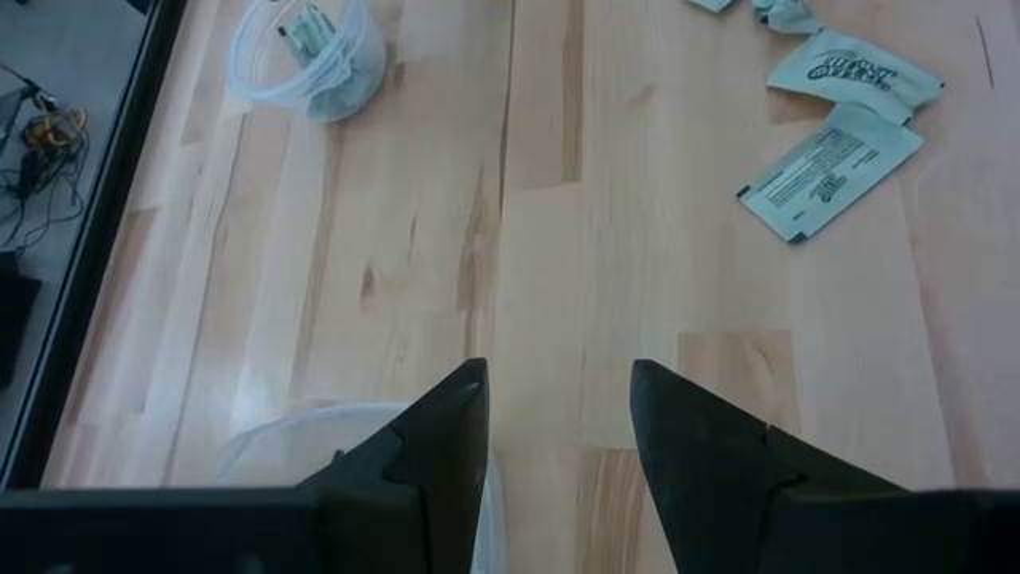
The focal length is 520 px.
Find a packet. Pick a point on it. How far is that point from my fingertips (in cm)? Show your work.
Where the fingertips would meet: at (562, 382), depth ≈ 11.0 cm
Packet: at (813, 184), depth ≈ 21.1 cm
Forward = object depth − fingertip depth = 21.1 − 11.0 = 10.1 cm
Right of the fingertips ≈ 11.3 cm
Down from the fingertips ≈ -6.4 cm
Distance = √(forward² + right² + down²) = √(10.1² + 11.3² + (-6.4)²) = 16.5 cm
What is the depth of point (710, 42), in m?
0.252
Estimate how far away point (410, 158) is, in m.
0.313
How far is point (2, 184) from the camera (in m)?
2.511
